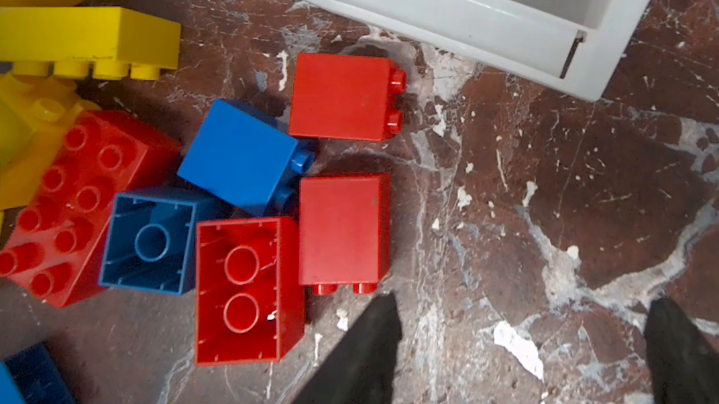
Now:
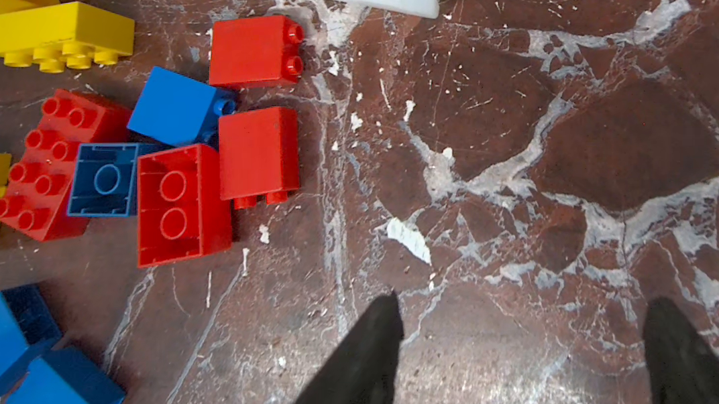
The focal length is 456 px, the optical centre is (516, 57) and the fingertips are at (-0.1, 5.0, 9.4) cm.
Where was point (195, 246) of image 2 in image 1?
[270, 346]
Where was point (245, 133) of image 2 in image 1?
[335, 207]
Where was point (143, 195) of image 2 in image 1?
[202, 272]
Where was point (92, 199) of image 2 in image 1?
[132, 266]
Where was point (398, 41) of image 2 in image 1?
[521, 105]
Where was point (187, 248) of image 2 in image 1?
[259, 348]
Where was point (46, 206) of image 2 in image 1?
[67, 262]
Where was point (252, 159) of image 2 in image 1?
[342, 240]
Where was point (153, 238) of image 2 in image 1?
[215, 328]
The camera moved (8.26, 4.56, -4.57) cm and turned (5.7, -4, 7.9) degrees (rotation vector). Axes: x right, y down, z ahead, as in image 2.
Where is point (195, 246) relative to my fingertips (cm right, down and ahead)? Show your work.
In image 1: (270, 346)
Lens distortion: small
With the camera's turn undone = (270, 346) rotated by (-5.7, 4, -7.9) degrees = (339, 434)
Disparity in y = 434 - 246 = 188 px
Pixels from centre = 434 - 57 = 377 px
Depth = (focal length × move down - pixels from centre × move ahead) / disparity = (456 × 4.56 - 377 × (-4.57)) / 188 = (2079.36 - (-1722.89)) / 188 = 3802.25 / 188 = 20.2 cm
Right of the camera ≈ -14.3 cm
Down from the camera ≈ 7.8 cm
From the fingertips = (right, down, depth) - fingertips = (-14.3, 7.8, 20.2) - (-0.1, 5.0, 9.4) = (-14.2, 2.8, 10.8) cm
Between the fingers? no
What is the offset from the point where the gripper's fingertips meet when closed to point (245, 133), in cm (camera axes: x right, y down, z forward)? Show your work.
In image 1: (335, 207)
Lens distortion: small
With the camera's turn undone = (335, 207) rotated by (-5.7, 4, -7.9) degrees = (390, 277)
Disparity in x = 390 - 245 = 145 px
Pixels from centre = 390 - 516 = -126 px
Depth = (focal length × move right - pixels from centre × move ahead) / disparity = (456 × 8.26 - (-126) × (-4.57)) / 145 = (3766.56 - 575.82) / 145 = 3190.74 / 145 = 22.0 cm
Right of the camera ≈ -13.1 cm
Down from the camera ≈ 3.4 cm
From the fingertips = (right, down, depth) - fingertips = (-13.1, 3.4, 22.0) - (-0.1, 5.0, 9.4) = (-13.0, -1.6, 12.6) cm
Between the fingers? no
